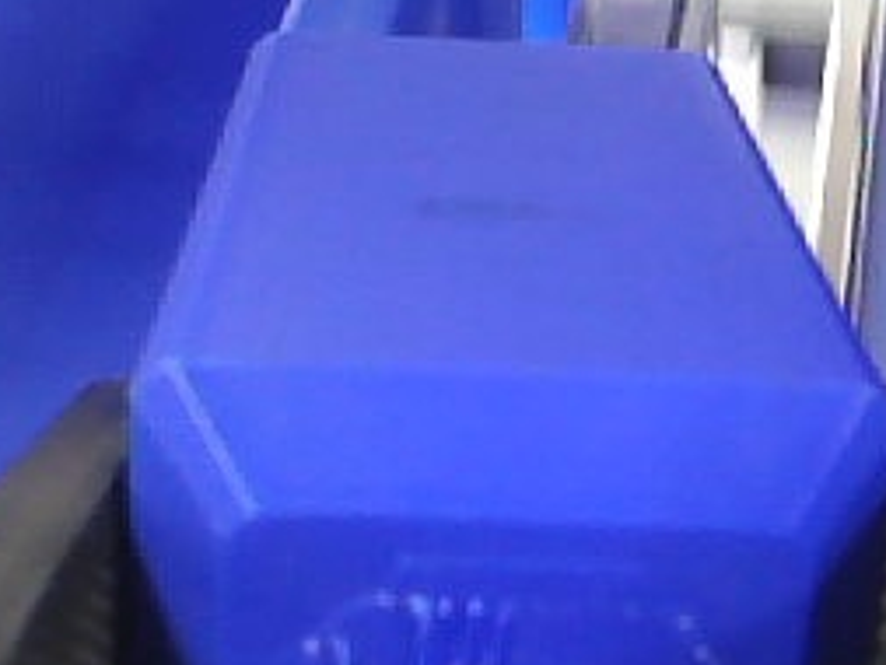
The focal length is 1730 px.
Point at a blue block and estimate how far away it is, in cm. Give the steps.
Location: (516, 400)
Edges: (137, 504), (880, 510)
Size in the image = sqrt((880 - 137)^2 + (510 - 504)^2) = 743 px
True size ≈ 4.0 cm
Distance = focal length * true size / size in the image = 1730 * 4.0 / 743 = 9.3 cm
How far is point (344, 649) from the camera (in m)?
0.09
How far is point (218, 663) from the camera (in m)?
0.09
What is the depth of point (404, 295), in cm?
10.3
